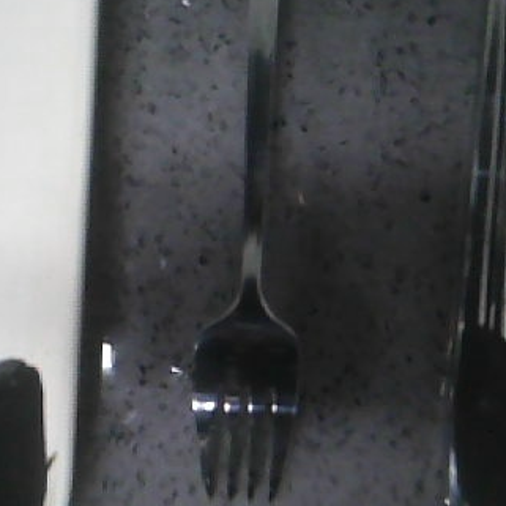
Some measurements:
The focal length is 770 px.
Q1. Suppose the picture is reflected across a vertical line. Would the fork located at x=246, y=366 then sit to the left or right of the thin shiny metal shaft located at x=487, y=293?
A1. right

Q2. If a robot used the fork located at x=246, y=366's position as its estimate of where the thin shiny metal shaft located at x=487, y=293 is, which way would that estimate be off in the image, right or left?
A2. left

